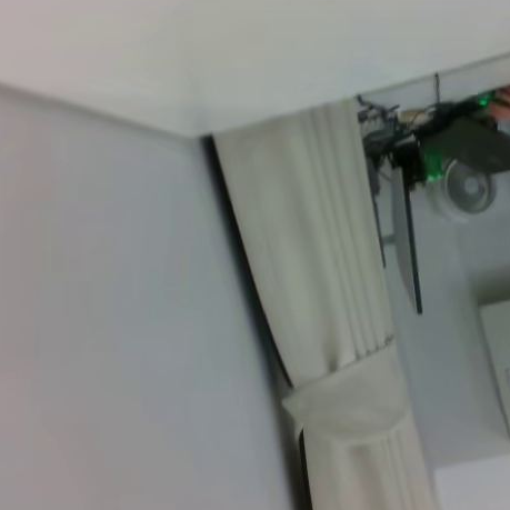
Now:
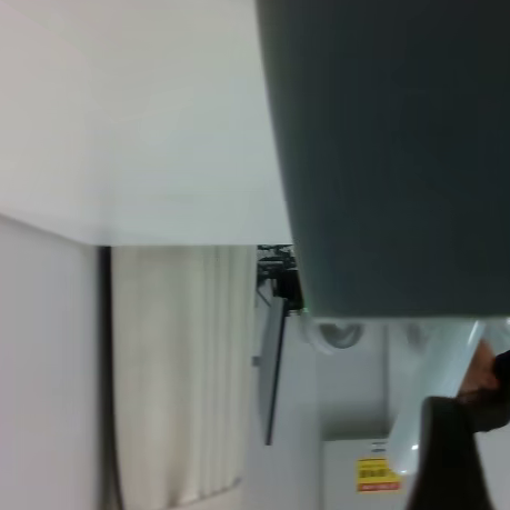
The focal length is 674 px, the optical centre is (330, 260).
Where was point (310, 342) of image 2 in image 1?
[443, 213]
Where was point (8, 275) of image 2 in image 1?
[116, 173]
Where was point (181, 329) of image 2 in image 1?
[299, 203]
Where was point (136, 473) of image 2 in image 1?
[292, 346]
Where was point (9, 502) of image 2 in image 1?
[177, 380]
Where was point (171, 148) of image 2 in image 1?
out of view
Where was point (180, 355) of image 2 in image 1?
[304, 228]
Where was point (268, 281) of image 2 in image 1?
[385, 158]
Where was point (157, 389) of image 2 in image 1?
[291, 265]
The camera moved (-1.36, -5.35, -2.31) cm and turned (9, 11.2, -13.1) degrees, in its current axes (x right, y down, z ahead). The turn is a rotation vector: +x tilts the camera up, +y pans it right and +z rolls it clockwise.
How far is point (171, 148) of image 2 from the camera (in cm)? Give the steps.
In image 1: out of view, so can't triangulate
Depth ≈ 34.0 cm
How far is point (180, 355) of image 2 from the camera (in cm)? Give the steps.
In image 1: (304, 228)
Lens distortion: small
With the camera's turn undone = (304, 228) rotated by (-9, -11.2, 13.1) degrees = (166, 314)
Disparity in y = 314 − 355 = -41 px
Pixels from centre = 314 − 260 = 54 px
Depth = (focal length × move down − pixels from centre × move ahead) / disparity = (674 × (-5.35) − 54 × (-2.31)) / (-41) = (-3605.9 − (-124.74)) / (-41) = -3481.16 / (-41) = 84.9 cm
